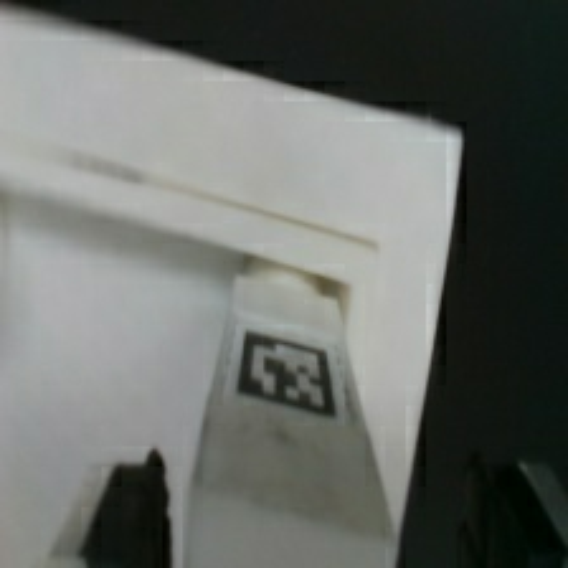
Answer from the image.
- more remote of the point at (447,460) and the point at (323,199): point at (447,460)
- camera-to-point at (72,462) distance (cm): 14.5
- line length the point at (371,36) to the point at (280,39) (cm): 3.1
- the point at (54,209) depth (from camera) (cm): 14.0
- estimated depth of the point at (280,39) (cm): 13.5
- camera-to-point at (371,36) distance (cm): 13.5
